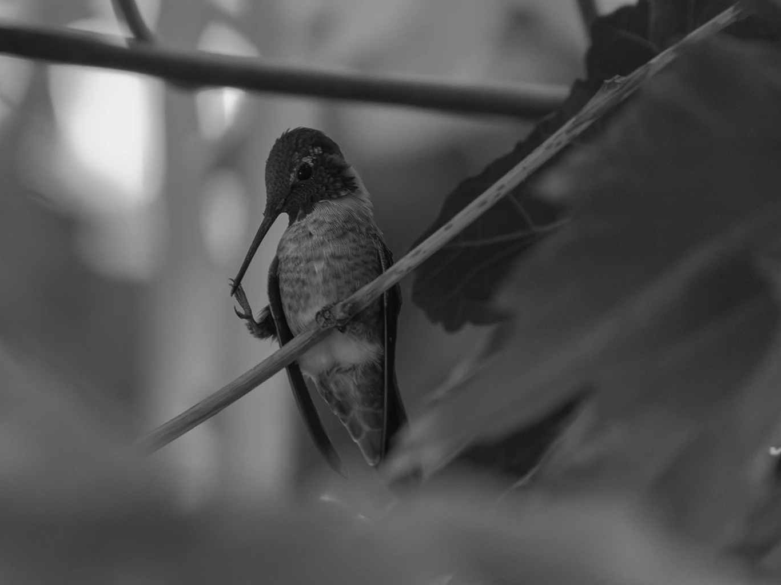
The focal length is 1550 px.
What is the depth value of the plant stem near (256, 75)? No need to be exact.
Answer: 37 cm
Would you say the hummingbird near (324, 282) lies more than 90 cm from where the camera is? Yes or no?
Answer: No
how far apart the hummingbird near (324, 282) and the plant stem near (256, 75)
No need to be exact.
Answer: 6 cm
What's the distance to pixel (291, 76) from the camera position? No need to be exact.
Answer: 37 cm
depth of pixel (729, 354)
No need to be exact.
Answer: 25 cm
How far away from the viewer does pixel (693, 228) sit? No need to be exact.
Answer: 25 cm
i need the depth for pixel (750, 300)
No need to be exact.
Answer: 25 cm
